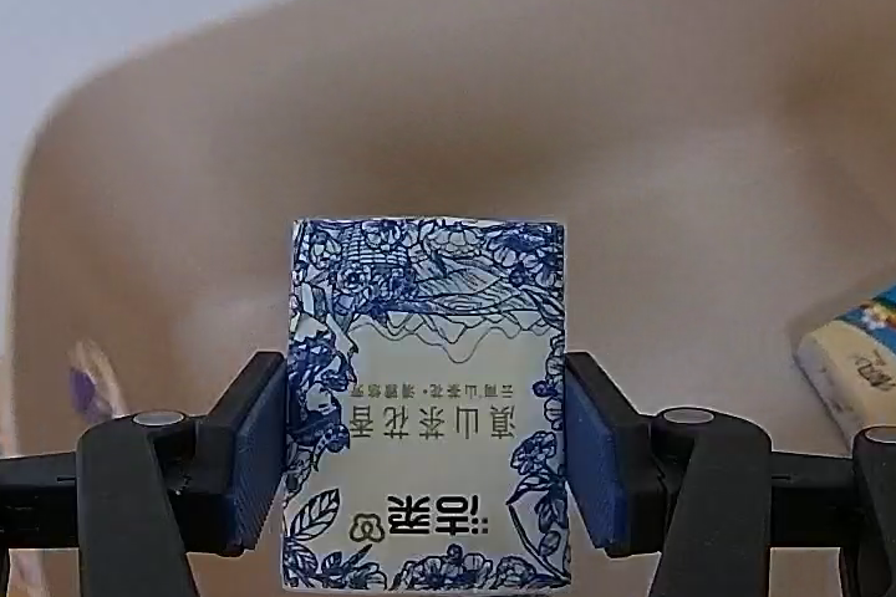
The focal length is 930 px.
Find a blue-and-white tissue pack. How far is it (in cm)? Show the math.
Position in the image: (424, 459)
Endpoints: (424, 218), (424, 591)
Size in pixels = 591 − 218 = 373 px
True size ≈ 5.6 cm
Distance = focal length × true size / size in pixels = 930 × 5.6 / 373 = 14.0 cm
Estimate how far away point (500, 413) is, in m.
0.13
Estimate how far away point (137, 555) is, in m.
0.07
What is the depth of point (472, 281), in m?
0.14
